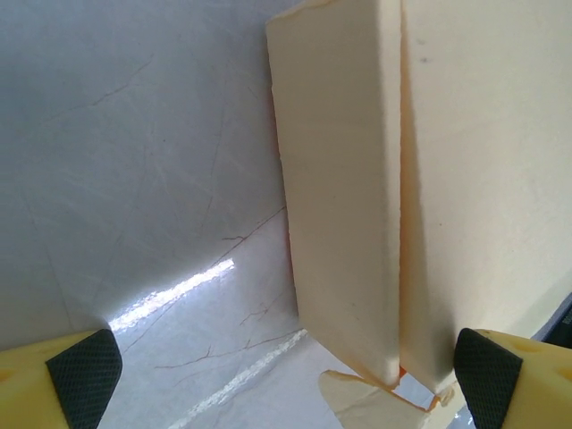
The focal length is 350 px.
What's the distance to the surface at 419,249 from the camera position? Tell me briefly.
That's 8.4 cm.
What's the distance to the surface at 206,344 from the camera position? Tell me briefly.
That's 11.0 cm.
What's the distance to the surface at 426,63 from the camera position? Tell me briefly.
That's 7.3 cm.
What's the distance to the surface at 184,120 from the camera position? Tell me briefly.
That's 9.1 cm.
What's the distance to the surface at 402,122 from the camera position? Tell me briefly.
That's 7.4 cm.
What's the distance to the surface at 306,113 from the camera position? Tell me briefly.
That's 9.0 cm.
